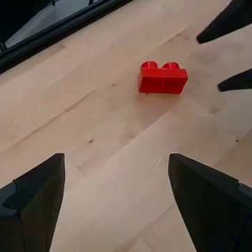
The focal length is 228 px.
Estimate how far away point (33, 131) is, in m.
0.314
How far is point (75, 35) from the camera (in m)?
0.391
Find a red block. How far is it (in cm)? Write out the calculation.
Position in the image: (162, 77)
Edge pixels: (139, 76), (188, 78)
Span in the image = √((188 − 139)² + (78 − 76)²) = 49 px
Real span ≈ 6.7 cm
Depth = focal length × real span ÷ span in the image = 228 × 6.7 ÷ 49 = 31.2 cm
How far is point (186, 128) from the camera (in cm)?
31.7
